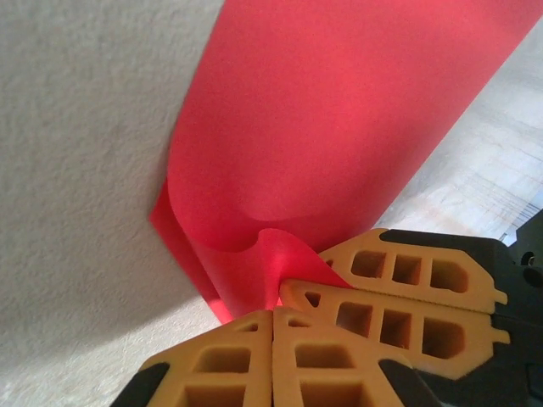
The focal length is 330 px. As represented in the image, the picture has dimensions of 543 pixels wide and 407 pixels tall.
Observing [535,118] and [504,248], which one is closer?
[504,248]

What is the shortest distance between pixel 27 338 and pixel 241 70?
67mm

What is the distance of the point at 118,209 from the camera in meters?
0.06

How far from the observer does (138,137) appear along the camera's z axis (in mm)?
55

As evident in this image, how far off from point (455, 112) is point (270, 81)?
0.302ft

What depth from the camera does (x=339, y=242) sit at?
0.13m

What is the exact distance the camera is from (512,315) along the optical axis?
90 millimetres

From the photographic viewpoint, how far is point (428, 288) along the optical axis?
9.8cm

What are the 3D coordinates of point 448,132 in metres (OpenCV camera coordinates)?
(0.077, -0.029, 0.140)

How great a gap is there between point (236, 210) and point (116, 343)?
0.05 metres

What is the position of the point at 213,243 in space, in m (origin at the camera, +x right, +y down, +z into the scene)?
(-0.014, 0.010, 0.082)

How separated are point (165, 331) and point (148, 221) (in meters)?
0.04

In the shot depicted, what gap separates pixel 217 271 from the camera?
0.09 m

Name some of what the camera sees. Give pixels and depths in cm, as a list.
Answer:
- red paper [339,127]: 8.8 cm

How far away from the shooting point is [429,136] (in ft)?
0.41

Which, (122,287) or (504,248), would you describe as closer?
(122,287)

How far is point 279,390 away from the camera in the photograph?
56mm

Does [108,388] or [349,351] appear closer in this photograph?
[349,351]
